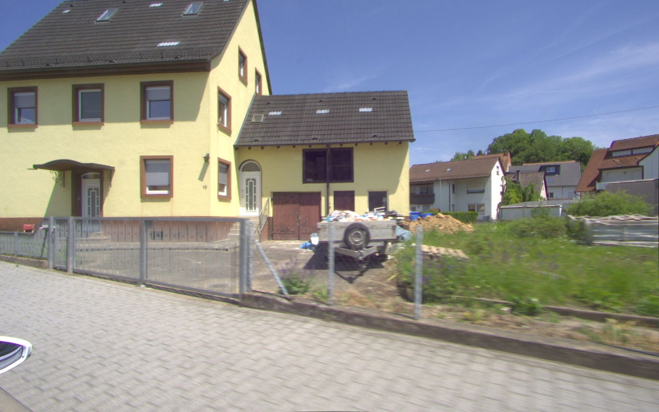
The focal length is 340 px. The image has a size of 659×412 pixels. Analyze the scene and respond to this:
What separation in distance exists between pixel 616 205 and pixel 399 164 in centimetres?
963

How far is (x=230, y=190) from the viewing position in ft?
48.9

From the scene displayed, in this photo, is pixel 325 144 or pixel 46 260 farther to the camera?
pixel 325 144

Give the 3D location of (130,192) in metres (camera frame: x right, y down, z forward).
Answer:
(-7.92, -0.75, 13.40)

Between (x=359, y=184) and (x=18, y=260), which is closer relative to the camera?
(x=18, y=260)

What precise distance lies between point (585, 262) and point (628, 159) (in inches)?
2213

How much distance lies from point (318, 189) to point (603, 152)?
56802 mm

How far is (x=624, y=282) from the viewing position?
172 inches

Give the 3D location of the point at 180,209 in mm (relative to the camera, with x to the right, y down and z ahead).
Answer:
(-5866, -95, 13204)

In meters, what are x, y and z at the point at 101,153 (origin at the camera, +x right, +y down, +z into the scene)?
(-9.20, -2.28, 13.56)

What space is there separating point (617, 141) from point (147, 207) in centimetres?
6385

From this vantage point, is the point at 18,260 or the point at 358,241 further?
the point at 18,260

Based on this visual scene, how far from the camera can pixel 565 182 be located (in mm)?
67679

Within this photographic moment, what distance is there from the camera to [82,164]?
40.8 feet

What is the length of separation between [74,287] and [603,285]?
8.66m

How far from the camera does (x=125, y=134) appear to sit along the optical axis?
13.5m

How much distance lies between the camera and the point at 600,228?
8.27 m

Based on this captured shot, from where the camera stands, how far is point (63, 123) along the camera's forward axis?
13.8 metres

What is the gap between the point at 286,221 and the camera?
15.7m

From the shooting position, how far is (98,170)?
44.4ft

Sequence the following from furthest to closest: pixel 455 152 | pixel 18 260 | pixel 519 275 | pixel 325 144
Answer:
1. pixel 455 152
2. pixel 325 144
3. pixel 18 260
4. pixel 519 275

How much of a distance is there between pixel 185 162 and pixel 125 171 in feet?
8.34

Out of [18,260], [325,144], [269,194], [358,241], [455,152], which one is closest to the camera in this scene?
[358,241]
